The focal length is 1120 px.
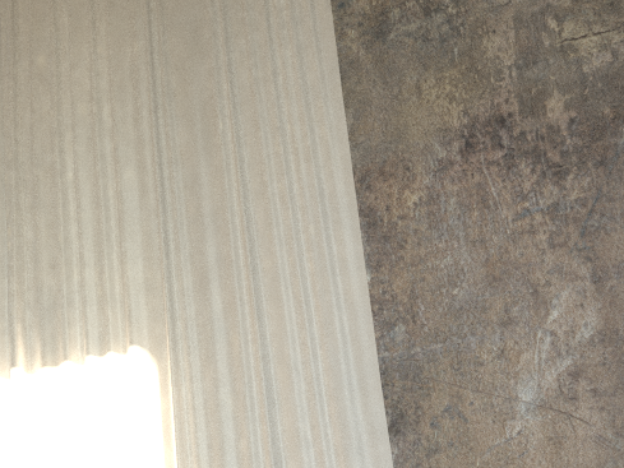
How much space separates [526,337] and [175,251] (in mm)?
2885

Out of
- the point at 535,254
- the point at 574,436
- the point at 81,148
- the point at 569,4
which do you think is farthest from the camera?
the point at 81,148

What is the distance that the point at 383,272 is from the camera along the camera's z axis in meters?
8.52

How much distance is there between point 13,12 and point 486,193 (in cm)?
473

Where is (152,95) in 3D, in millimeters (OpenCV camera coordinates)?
(-1314, -1136, 9538)

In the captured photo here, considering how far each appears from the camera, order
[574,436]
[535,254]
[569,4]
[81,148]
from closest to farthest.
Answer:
[574,436] → [535,254] → [569,4] → [81,148]

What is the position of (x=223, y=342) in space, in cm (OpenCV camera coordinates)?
(-67, 83, 857)

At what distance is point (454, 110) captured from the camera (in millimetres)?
8824

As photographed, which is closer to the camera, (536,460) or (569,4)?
(536,460)

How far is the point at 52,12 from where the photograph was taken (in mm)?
10263

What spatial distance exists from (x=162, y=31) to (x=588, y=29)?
3556mm

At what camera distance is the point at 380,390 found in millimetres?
8022

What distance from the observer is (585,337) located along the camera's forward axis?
7826 mm

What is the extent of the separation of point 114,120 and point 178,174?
2.65 ft

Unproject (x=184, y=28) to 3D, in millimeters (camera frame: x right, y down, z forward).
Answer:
(-1067, -1713, 9746)

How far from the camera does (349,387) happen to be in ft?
26.5

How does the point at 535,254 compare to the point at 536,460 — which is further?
the point at 535,254

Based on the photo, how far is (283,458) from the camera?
26.5 ft

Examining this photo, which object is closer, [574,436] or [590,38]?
[574,436]

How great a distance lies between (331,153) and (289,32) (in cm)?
120

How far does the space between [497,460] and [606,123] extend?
2.65m

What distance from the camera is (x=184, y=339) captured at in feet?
28.5

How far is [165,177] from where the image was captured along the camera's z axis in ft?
30.5
